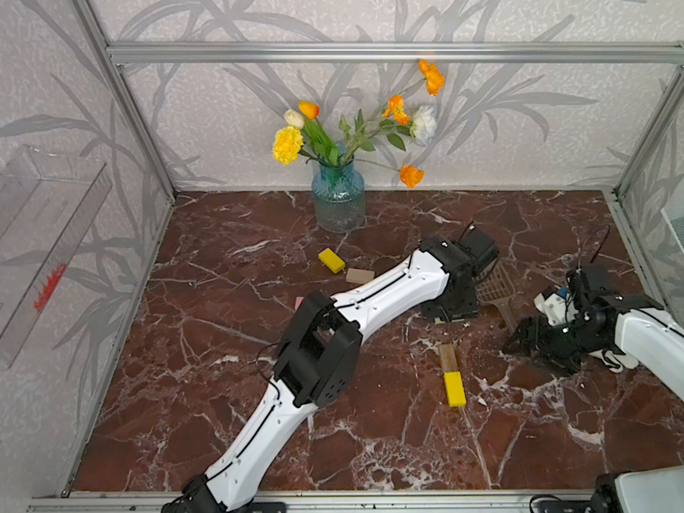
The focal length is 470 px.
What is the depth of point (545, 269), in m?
1.079
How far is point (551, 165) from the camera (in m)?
1.230
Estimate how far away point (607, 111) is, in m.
1.103
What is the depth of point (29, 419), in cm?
78.3
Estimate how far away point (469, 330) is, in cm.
98.4
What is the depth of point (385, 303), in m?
0.621
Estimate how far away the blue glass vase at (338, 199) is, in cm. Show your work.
Actual span ~ 12.3 cm
Endpoints: (311, 199), (365, 199)
Apparent span = 365 - 311 = 54 px
Distance from the camera = focal length * actual span / apparent span = 470 * 12.3 / 54 = 107.1 cm
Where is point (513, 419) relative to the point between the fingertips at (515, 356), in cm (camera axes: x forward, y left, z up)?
-0.4, 0.5, -11.4
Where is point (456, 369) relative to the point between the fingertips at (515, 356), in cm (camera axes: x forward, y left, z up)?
4.0, 10.2, -3.5
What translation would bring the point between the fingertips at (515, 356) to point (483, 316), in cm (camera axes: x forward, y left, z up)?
12.9, 3.0, 5.0
